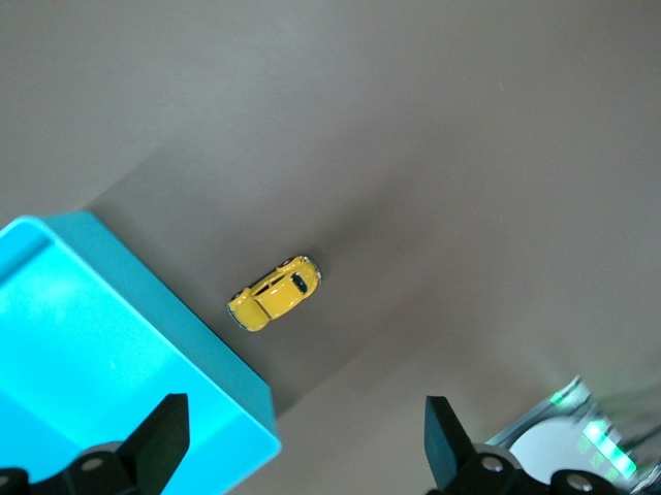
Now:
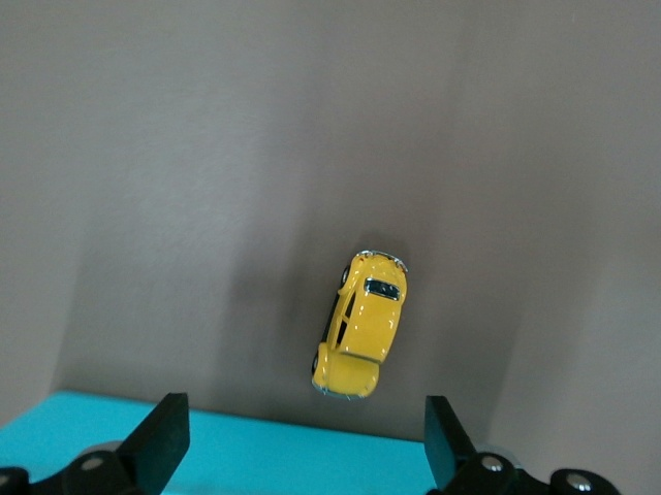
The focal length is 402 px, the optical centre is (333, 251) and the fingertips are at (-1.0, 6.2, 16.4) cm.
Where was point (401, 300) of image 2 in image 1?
[305, 295]
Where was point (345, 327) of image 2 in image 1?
[267, 289]
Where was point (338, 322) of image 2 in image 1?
[264, 283]
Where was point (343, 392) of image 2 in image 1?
[240, 321]
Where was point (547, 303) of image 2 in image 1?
[382, 351]
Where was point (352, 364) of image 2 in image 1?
[256, 310]
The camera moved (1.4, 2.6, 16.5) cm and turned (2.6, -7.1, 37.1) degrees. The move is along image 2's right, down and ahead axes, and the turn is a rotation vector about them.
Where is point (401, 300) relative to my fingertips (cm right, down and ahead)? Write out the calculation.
Match in image 1: (305, 295)
Lens distortion: small, but the point shifts too little to triangulate reliably
Estimated depth ≈ 27.1 cm
Right of the camera = (x - centre x) × depth / focal length = (401 - 333) × 27.1 / 402 = 4.6 cm
Down from the camera = (y - centre y) × depth / focal length = (300 - 251) × 27.1 / 402 = 3.3 cm
Offset = (right, down, depth) - fingertips = (4.6, 3.3, 27.1) - (-1.0, 6.2, 16.4) = (5.6, -2.9, 10.7) cm
Would the fingertips close on that exact spot? no
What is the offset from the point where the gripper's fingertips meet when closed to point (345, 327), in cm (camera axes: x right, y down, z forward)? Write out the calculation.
Match in image 1: (267, 289)
Lens distortion: small, but the point shifts too little to triangulate reliably
Estimated depth ≈ 26.6 cm
Right of the camera = (x - centre x) × depth / focal length = (345 - 333) × 26.6 / 402 = 0.8 cm
Down from the camera = (y - centre y) × depth / focal length = (327 - 251) × 26.6 / 402 = 5.0 cm
Offset = (right, down, depth) - fingertips = (0.8, 5.0, 26.6) - (-1.0, 6.2, 16.4) = (1.8, -1.2, 10.2) cm
Would the fingertips close on that exact spot? no
